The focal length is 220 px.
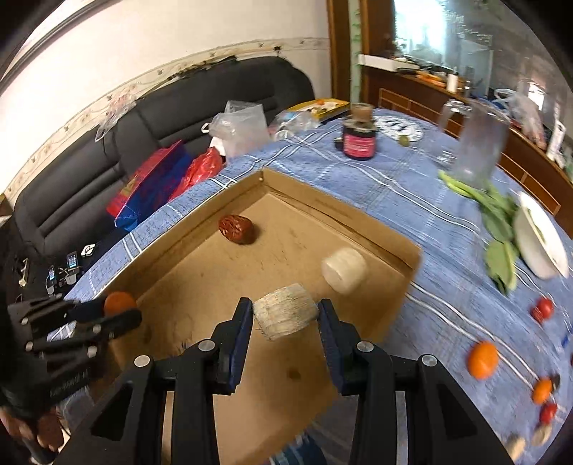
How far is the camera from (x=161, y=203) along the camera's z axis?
611 millimetres

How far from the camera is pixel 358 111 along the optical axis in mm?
256

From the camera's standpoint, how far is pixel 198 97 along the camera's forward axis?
78.2 centimetres

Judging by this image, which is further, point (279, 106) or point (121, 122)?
point (279, 106)

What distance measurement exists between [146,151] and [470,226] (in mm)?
1083

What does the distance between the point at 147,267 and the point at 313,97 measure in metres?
1.286

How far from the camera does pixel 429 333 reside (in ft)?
0.501

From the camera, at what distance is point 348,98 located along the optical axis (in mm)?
1150

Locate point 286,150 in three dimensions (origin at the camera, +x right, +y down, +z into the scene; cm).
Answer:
(0.5, -15.3, 32.7)

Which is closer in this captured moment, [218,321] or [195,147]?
[218,321]

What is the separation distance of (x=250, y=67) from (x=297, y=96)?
302 millimetres

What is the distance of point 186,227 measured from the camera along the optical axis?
0.220m

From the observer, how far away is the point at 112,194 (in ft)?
2.436

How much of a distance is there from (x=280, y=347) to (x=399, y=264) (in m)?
0.131

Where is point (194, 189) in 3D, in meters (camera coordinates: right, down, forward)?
(-0.128, -0.084, 0.294)

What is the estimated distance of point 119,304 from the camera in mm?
148

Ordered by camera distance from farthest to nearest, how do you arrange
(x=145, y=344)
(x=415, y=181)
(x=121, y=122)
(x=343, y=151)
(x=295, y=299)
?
(x=121, y=122) → (x=343, y=151) → (x=415, y=181) → (x=145, y=344) → (x=295, y=299)

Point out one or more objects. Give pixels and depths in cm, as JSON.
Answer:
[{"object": "pale cylinder chunk", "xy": [285, 316], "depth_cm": 10.9}]
